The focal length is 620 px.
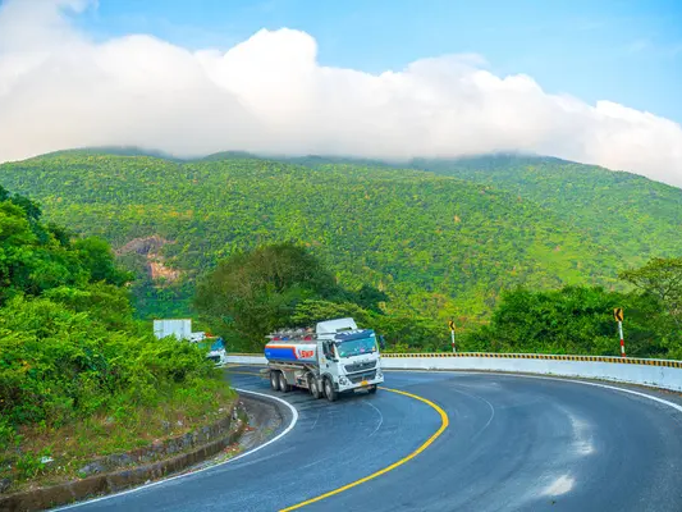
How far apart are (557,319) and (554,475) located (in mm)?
30820

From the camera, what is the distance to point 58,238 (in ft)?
126

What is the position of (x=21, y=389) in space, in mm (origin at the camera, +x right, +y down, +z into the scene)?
(-6654, 2783, 12874)

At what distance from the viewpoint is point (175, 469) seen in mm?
12382

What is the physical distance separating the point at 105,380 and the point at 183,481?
15.6 ft

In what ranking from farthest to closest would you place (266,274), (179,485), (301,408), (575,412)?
(266,274), (301,408), (575,412), (179,485)

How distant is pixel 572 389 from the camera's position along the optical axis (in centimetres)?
2001

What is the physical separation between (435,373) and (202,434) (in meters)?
18.3

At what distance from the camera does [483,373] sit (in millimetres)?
28813

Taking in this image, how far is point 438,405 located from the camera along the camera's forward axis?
1871cm

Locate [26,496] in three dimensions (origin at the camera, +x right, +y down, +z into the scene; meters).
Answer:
(-5.12, 3.91, 10.07)

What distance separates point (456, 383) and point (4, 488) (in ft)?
58.3

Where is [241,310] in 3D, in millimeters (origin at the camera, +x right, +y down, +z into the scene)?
(-10184, 5555, 63302)

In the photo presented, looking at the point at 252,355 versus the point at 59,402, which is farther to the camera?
the point at 252,355

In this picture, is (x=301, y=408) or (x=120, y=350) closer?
(x=120, y=350)

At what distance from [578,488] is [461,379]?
17777 millimetres

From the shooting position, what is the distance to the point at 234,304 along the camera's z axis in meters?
64.2

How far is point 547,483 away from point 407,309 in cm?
6927

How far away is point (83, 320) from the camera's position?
1798 cm

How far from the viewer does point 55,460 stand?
11.1 m

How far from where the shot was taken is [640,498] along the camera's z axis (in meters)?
7.95

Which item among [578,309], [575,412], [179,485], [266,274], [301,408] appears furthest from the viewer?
[266,274]

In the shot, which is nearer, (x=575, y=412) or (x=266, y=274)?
(x=575, y=412)
